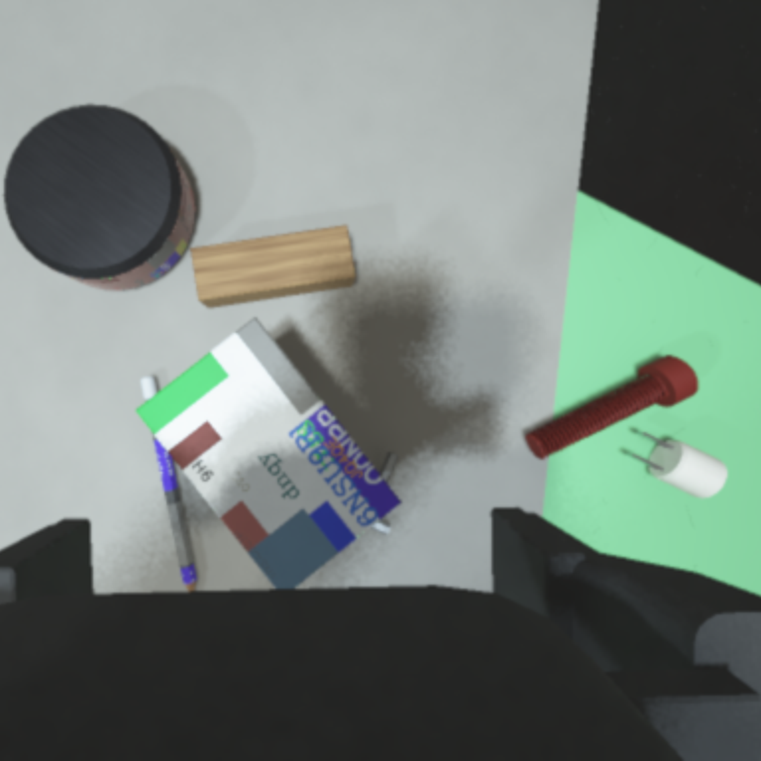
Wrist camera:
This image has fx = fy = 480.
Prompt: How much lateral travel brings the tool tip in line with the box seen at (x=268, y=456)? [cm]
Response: Left: 1.3 cm.

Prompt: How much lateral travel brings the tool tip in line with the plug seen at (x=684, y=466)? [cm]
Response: Right: 18.9 cm.

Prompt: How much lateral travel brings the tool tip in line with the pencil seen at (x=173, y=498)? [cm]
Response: Left: 7.2 cm.

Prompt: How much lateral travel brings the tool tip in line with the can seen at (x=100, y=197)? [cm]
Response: Left: 9.9 cm.

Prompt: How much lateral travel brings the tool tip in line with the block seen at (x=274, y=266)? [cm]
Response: Left: 1.8 cm.

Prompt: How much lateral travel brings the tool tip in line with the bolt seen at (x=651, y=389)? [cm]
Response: Right: 17.6 cm.

